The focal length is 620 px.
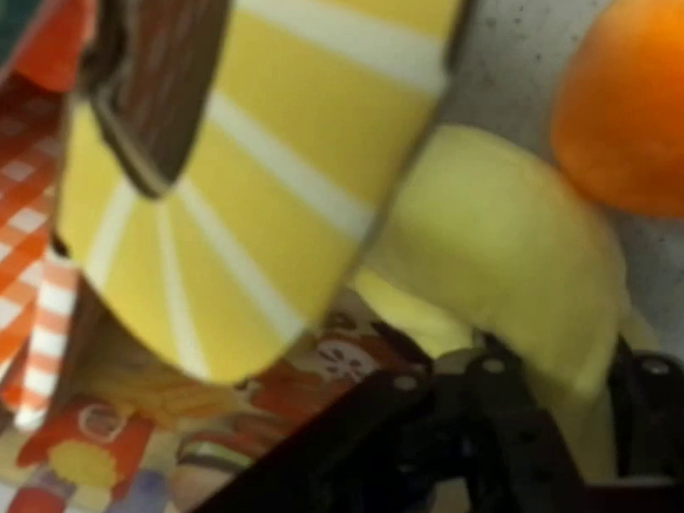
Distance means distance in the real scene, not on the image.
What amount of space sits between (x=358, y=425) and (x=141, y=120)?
5.9 centimetres

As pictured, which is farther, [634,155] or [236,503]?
[634,155]

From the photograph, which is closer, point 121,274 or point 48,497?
point 121,274

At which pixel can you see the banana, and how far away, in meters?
(509, 245), 0.129 meters

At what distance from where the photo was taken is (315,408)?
0.17 metres

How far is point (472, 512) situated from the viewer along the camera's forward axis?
0.294 feet

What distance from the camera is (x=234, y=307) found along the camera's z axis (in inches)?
2.83

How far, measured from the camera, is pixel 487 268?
130mm

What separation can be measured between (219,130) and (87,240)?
0.03 m

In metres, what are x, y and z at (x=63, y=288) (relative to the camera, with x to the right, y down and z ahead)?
(-0.042, 0.005, 0.102)

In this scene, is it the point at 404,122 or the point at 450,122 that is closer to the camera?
the point at 404,122

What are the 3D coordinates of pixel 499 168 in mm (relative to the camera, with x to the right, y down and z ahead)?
(34, -19, 134)

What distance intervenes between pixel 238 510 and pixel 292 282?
0.04m

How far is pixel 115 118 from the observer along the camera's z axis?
0.267 ft

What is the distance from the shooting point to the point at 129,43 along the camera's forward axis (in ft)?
0.26

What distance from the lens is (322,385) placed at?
17.1cm

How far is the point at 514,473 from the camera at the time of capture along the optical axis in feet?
0.28
